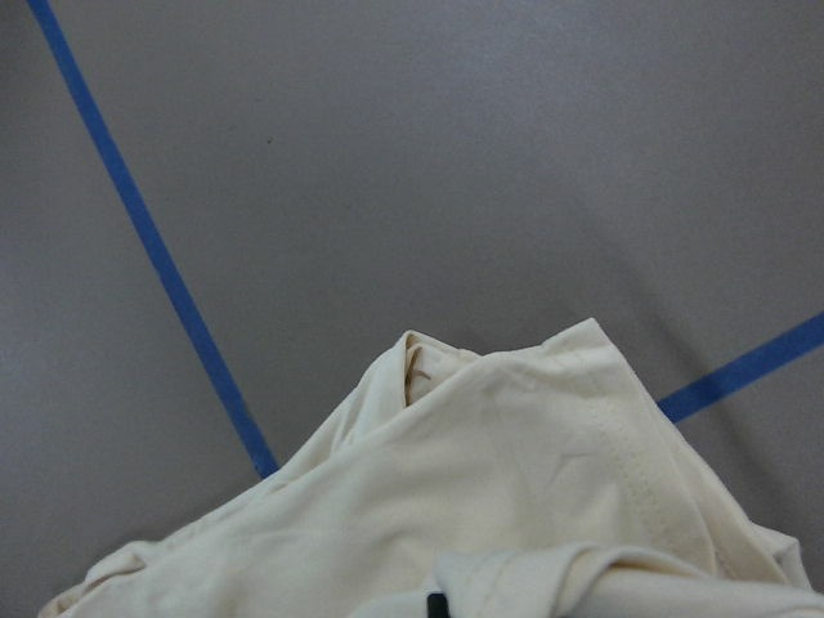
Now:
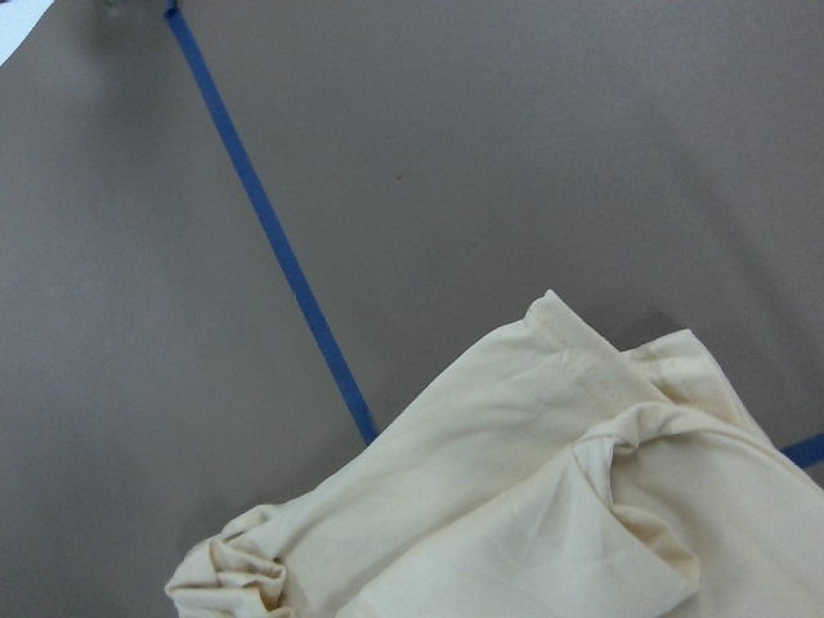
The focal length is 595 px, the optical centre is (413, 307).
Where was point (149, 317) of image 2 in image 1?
[4, 329]
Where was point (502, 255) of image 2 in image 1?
[392, 235]
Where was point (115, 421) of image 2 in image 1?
out of view
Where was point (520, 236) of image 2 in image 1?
[410, 213]
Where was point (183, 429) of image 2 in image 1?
[42, 455]
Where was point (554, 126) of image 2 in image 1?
[439, 99]
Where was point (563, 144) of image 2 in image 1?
[449, 117]
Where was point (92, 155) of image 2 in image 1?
out of view
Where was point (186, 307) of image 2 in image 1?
[46, 314]
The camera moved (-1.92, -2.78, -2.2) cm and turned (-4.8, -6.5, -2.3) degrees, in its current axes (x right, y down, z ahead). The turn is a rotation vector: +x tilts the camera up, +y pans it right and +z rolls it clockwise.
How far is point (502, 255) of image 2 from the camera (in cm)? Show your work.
Same point in image 1: (392, 235)
Lens distortion: small
Without the rotation = (392, 235) rotated by (4.8, 6.5, 2.3) degrees = (464, 184)
Shift in y = 184 - 255 = -71 px
Pixels from centre = 184 - 307 = -123 px
Depth = (focal length × move down - pixels from centre × move ahead) / shift = (595 × (-2.78) - (-123) × (-2.2)) / (-71) = (-1654.1 - 270.6) / (-71) = -1924.7 / (-71) = 27.1 cm
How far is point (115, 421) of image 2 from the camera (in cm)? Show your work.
Same point in image 1: out of view, so can't triangulate
Depth by eye ≈ 34.9 cm
